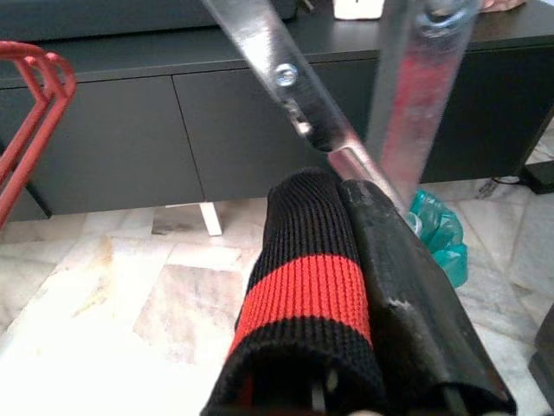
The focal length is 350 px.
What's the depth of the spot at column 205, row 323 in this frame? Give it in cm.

Close to 84.4 cm.

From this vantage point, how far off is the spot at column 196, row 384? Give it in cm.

Approximately 75.1 cm.

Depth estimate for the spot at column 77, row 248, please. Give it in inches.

Looks like 40.6 in.

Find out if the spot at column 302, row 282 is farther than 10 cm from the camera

nope

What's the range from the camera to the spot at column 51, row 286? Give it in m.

The spot at column 51, row 286 sits about 0.946 m away.

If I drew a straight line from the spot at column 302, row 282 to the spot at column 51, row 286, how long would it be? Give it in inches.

It comes to 43.3 in.

